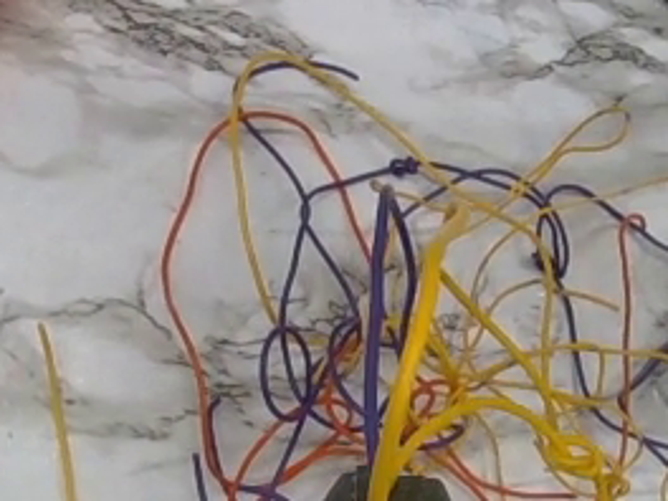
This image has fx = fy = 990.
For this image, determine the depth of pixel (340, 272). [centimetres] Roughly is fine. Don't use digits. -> Thirty-three centimetres.
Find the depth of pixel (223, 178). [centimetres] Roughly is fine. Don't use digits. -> Thirty-three centimetres.
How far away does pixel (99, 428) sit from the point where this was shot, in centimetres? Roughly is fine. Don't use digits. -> Thirty centimetres.
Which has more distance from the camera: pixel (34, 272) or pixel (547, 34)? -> Pixel (547, 34).
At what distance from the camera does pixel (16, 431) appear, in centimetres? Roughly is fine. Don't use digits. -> Thirty centimetres.
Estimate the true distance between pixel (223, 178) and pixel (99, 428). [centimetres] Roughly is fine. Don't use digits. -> Nine centimetres.
